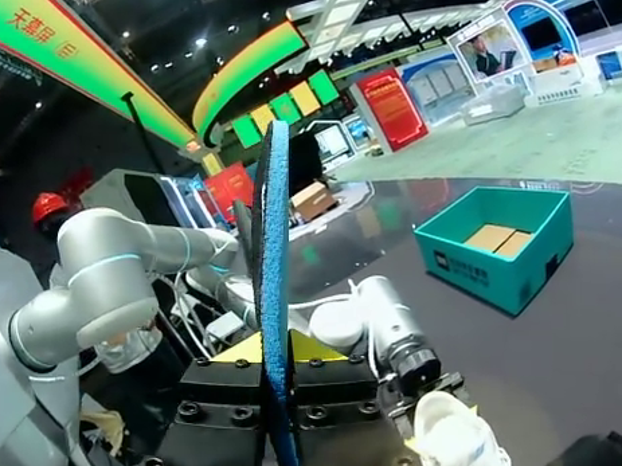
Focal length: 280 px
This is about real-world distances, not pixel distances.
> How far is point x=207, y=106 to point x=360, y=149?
about 436.9cm
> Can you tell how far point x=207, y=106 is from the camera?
about 669.8cm
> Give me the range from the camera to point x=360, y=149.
about 770.8cm
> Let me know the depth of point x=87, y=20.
about 308.0cm
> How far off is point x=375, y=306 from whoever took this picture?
about 52.5cm
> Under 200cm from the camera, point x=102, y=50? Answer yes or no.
no
